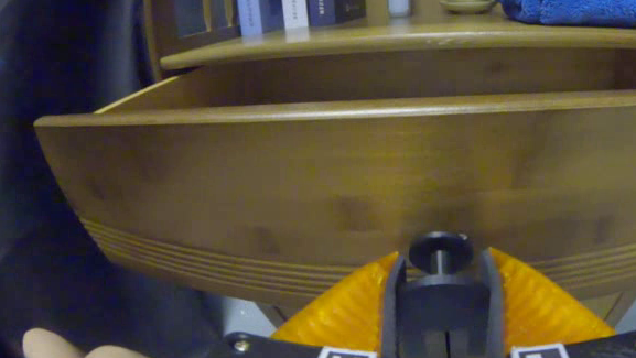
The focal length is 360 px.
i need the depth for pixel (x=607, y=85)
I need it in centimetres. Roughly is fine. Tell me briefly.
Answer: The distance from the camera to pixel (x=607, y=85) is 31 centimetres.
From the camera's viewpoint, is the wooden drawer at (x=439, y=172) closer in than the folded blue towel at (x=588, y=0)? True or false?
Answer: true
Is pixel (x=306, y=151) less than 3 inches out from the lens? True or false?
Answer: false
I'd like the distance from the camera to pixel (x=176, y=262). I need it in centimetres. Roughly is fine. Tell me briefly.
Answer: The camera sees pixel (x=176, y=262) at a depth of 22 centimetres.
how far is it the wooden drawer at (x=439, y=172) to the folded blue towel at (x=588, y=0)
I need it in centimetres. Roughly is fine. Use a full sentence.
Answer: Between the wooden drawer at (x=439, y=172) and the folded blue towel at (x=588, y=0), the distance is 25 centimetres.
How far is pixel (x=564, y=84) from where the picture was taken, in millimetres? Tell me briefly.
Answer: From the lens, pixel (x=564, y=84) is about 333 millimetres away.
